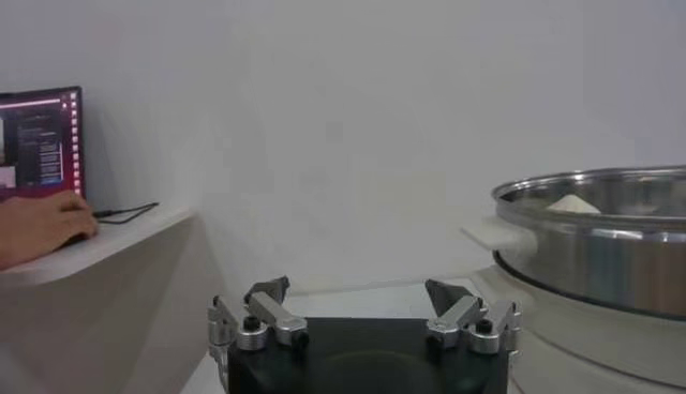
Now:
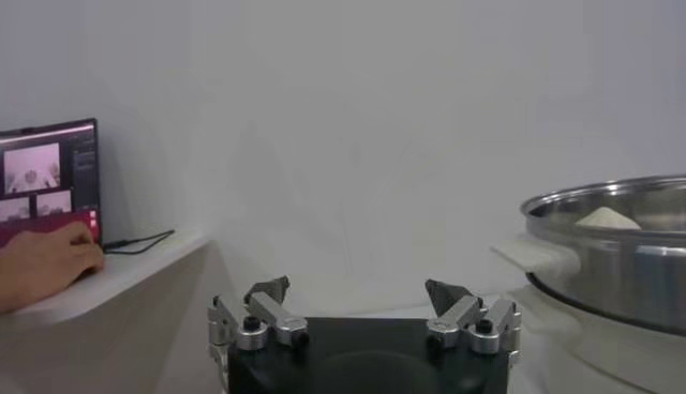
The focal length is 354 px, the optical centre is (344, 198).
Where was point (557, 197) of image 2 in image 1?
[528, 184]
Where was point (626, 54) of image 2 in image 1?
[607, 48]
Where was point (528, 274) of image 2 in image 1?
[495, 255]
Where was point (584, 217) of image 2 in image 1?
[554, 203]
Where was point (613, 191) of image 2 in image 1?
[580, 180]
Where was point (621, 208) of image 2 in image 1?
[585, 195]
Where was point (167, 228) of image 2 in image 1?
[151, 200]
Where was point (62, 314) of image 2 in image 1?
[47, 276]
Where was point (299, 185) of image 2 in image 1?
[285, 163]
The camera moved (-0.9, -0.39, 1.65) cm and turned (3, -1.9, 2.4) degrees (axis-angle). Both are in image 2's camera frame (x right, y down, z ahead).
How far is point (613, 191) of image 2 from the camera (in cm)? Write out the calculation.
Same point in image 1: (580, 180)
Lens distortion: small
Without the rotation = (580, 180) rotated by (-3, 1.9, -2.4) degrees = (596, 188)
Disparity in x = 596 − 613 = -17 px
Pixels from centre = 596 − 344 = 252 px
Depth = (focal length × move right − pixels from centre × move ahead) ÷ disparity = (354 × (-0.9) − 252 × 1.65) ÷ (-17) = (-318.6 − 415.8) ÷ (-17) = -734.4 ÷ (-17) = 43.2 cm
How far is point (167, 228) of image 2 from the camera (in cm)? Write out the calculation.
Same point in image 1: (151, 200)
Lens distortion: small
Without the rotation = (151, 200) rotated by (-3, 1.9, -2.4) degrees = (166, 226)
Disparity in y = 226 − 228 = -2 px, too small to triangulate
Estimated depth ≈ 69.3 cm
